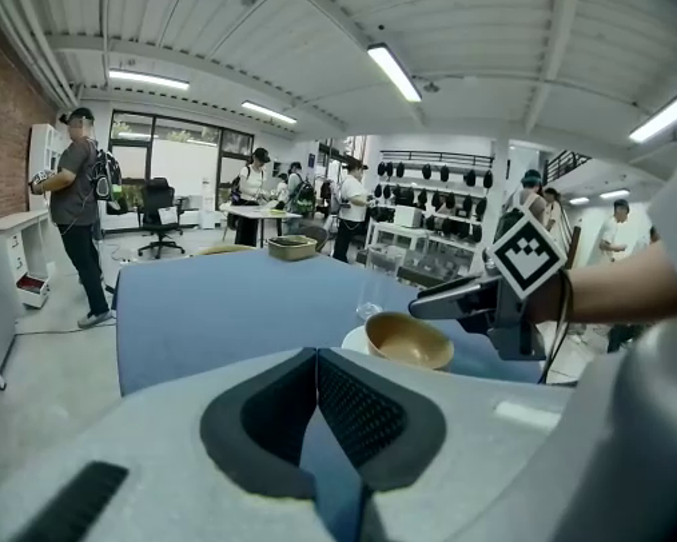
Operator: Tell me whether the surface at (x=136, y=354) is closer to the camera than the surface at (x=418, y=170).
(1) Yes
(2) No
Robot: 1
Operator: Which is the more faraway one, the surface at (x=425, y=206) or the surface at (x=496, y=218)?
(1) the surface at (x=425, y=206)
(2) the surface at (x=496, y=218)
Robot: 1
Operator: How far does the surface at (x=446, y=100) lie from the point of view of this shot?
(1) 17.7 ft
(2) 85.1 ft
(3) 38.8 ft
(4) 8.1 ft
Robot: 4
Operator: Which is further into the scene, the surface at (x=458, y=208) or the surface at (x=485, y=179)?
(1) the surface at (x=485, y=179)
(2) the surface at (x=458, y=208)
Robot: 2
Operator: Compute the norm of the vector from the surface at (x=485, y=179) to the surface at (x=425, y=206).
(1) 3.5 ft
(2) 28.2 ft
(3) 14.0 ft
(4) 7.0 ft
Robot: 1
